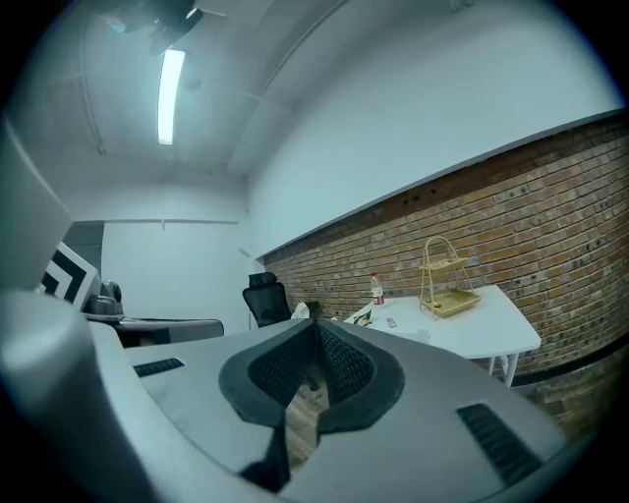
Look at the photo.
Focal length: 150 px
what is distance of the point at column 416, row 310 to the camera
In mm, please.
638 mm

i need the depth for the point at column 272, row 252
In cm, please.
221.0 cm

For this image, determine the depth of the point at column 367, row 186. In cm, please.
93.2 cm

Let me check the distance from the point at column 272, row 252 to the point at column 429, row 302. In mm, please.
2024 mm

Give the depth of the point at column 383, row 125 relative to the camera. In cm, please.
78.1 cm

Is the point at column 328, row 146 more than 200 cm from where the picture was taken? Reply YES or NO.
NO

